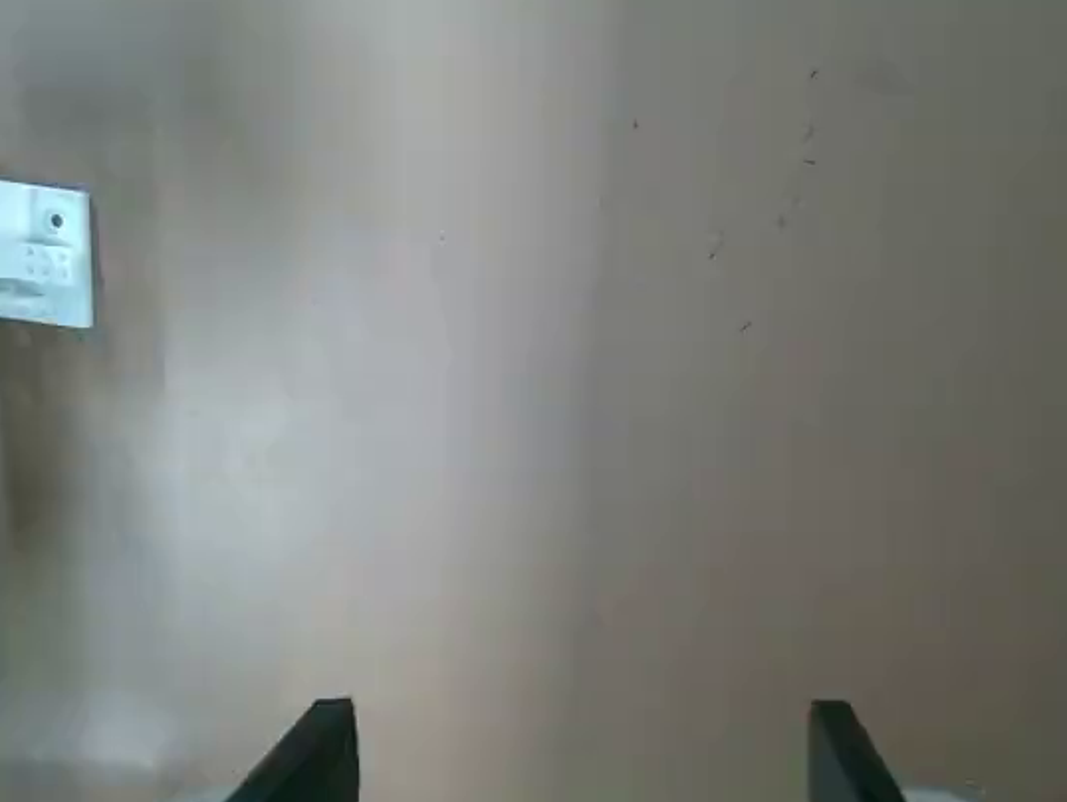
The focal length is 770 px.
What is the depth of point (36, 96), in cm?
54.1
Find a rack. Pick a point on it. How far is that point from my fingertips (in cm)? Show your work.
Where the fingertips would meet: at (589, 709), depth ≈ 15.6 cm
Rack: at (38, 280), depth ≈ 53.3 cm
Forward = object depth - fingertip depth = 53.3 - 15.6 = 37.7 cm
Right of the fingertips ≈ -40.6 cm
Down from the fingertips ≈ -16.6 cm
Total distance = √(forward² + right² + down²) = √(37.7² + (-40.6)² + (-16.6)²) = 57.8 cm
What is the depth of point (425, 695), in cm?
62.6
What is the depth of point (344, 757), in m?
0.135
